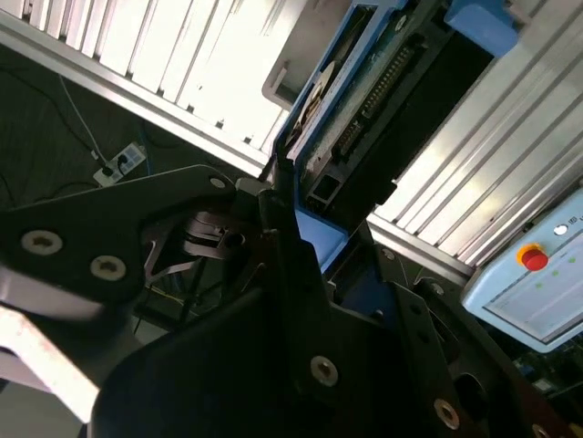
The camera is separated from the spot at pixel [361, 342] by 0.083 m.
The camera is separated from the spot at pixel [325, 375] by 0.064 m.
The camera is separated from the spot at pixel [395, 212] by 0.519 m.
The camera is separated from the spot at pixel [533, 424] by 0.079 m.
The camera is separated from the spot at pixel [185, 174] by 0.105 m.
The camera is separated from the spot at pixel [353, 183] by 0.118 m.
